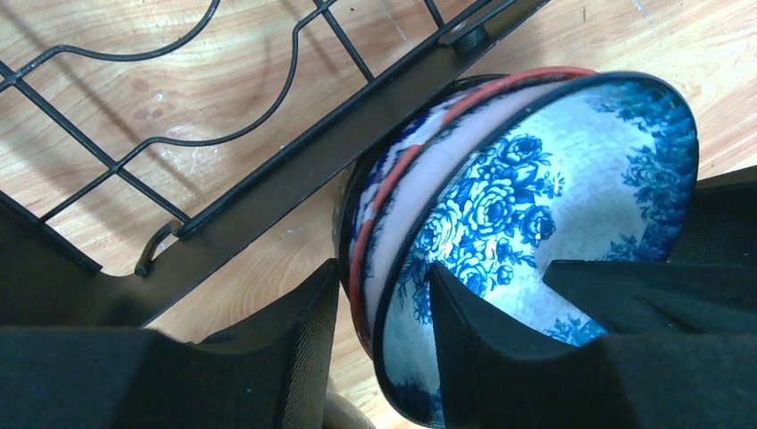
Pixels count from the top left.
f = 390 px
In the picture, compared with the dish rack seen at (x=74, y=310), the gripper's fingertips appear higher.
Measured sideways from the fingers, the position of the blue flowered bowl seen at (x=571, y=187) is 7.4 cm to the right.
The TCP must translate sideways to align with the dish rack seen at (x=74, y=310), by 9.5 cm to the left.
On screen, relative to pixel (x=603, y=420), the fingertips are higher.
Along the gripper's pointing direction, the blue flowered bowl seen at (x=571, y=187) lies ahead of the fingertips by 2.7 cm.
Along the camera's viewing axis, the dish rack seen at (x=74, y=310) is 11.8 cm out.
